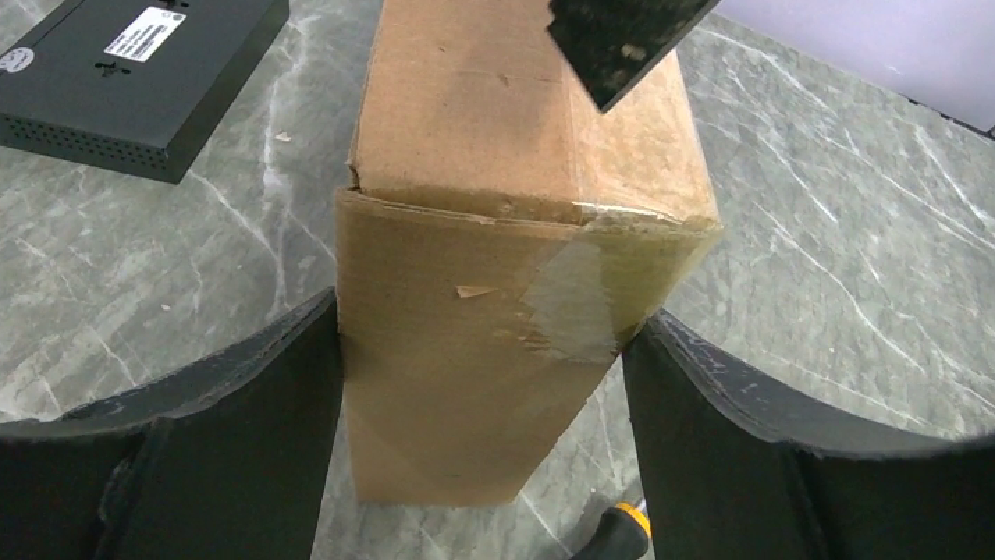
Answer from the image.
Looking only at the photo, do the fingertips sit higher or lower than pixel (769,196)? Lower
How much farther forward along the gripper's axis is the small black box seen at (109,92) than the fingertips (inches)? 6.2 in
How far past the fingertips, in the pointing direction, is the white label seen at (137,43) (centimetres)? 19.6 cm
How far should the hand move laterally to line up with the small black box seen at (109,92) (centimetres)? Left: 19.7 cm
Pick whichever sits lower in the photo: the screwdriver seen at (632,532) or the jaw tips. The screwdriver seen at (632,532)
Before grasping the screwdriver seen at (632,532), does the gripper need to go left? No
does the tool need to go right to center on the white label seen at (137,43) No
